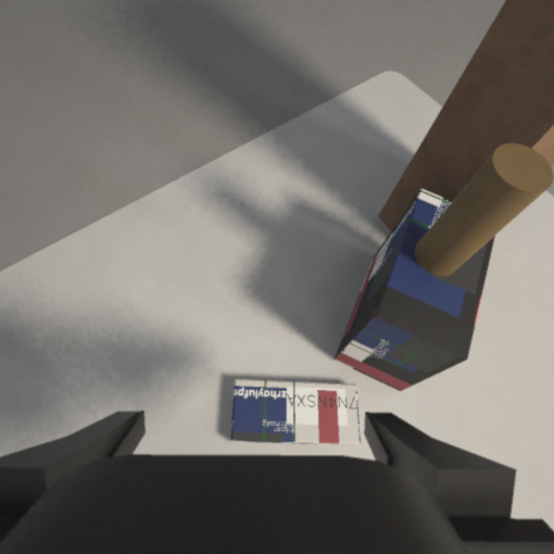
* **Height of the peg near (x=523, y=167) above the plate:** 1.9 inches
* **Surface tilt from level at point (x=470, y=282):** 0 deg
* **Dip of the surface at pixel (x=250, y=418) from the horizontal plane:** 0 deg
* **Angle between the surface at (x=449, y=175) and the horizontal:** 90 deg
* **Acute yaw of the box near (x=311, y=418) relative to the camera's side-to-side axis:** 1 deg
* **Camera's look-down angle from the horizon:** 62 deg
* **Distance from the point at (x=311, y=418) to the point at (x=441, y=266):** 3.2 inches
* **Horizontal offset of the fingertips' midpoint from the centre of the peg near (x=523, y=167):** 3.7 inches
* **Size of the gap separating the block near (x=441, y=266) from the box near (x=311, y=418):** 0.3 inches
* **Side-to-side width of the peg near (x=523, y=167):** 0.7 inches
